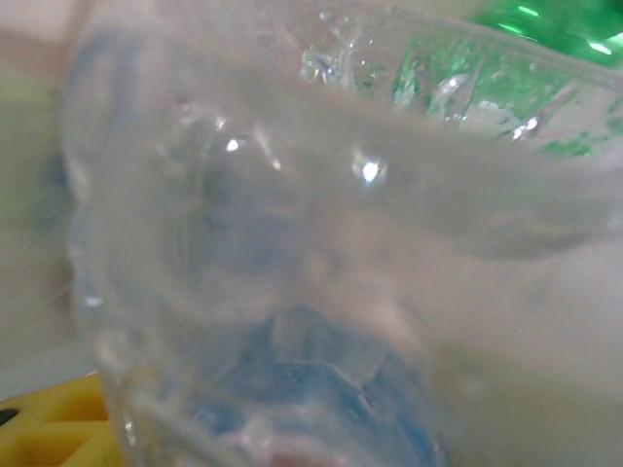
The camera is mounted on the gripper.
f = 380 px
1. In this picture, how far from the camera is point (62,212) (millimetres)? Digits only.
208
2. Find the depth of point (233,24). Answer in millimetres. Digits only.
284
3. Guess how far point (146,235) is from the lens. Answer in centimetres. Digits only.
25.3
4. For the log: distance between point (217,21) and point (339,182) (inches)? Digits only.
6.1
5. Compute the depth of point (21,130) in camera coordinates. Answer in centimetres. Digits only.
19.8
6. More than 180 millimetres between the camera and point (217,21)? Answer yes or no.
yes
